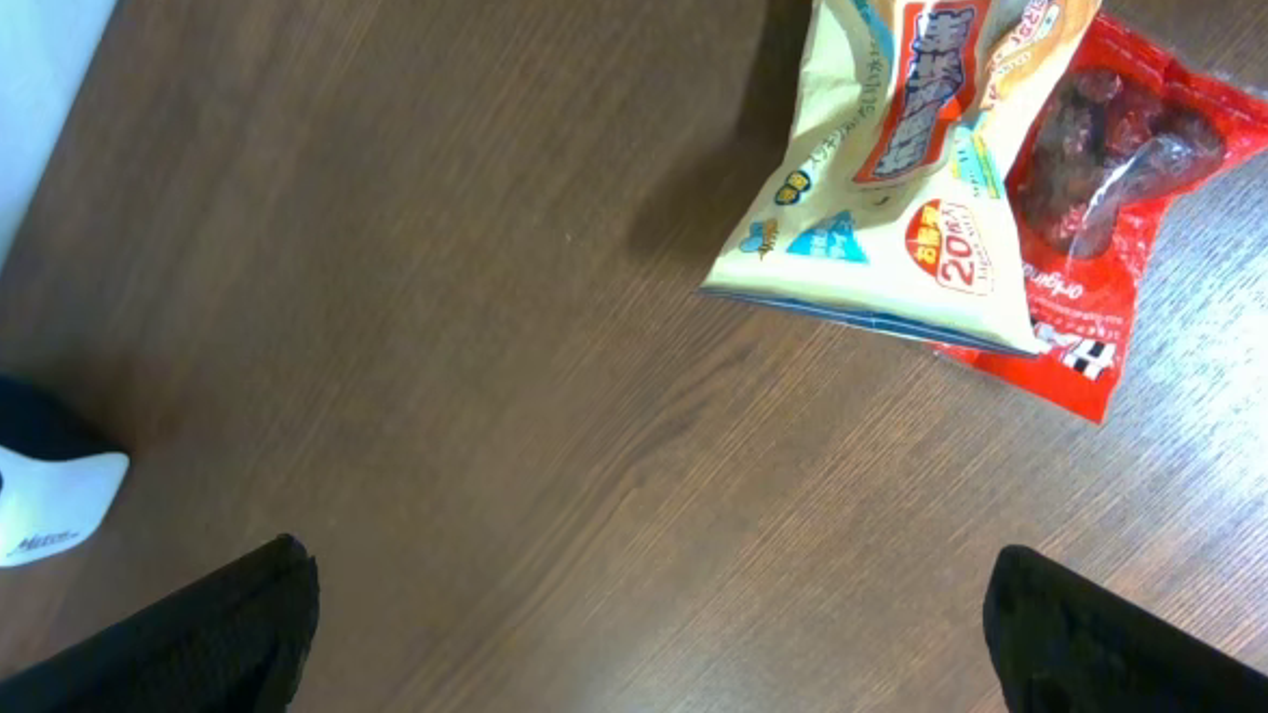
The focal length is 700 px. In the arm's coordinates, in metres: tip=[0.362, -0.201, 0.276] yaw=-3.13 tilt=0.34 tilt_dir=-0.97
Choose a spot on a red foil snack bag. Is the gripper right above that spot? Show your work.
Red foil snack bag: pixel (1145, 126)
Spot straight below the gripper: (756, 310)
Offset right in the image ≈ 0.157 m
Offset up in the image ≈ 0.085 m
Image right, in the arm's axes = (cos(yaw), sin(yaw)) = (cos(-3.13), sin(-3.13)) = (-1.000, -0.012)
Image up, in the arm's axes = (-sin(yaw), cos(yaw)) = (0.012, -1.000)
Move = offset right × image right + offset up × image up = 0.157 × (-1.000, -0.012) + 0.085 × (0.012, -1.000) = (-0.156, -0.087) m
Target = tip + move = (0.362, -0.201) + (-0.156, -0.087) = (0.206, -0.288) m
Length of the move = √((-0.156)² + (-0.087)²) = 0.179 m
Lined up (within 0.02 m)? 0.179 ≥ 0.02, so no
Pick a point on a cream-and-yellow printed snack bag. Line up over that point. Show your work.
Cream-and-yellow printed snack bag: pixel (873, 245)
Spot straight below the gripper: (756, 310)
Offset right in the image ≈ 0.048 m
Offset up in the image ≈ 0.037 m
Image right, in the arm's axes = (cos(yaw), sin(yaw)) = (cos(-3.13), sin(-3.13)) = (-1.000, -0.012)
Image up, in the arm's axes = (-sin(yaw), cos(yaw)) = (0.012, -1.000)
Move = offset right × image right + offset up × image up = 0.048 × (-1.000, -0.012) + 0.037 × (0.012, -1.000) = (-0.048, -0.038) m
Target = tip + move = (0.362, -0.201) + (-0.048, -0.038) = (0.314, -0.239) m
Length of the move = √((-0.048)² + (-0.038)²) = 0.061 m
Already lined up (within 0.02 m)? 0.061 ≥ 0.02, so no
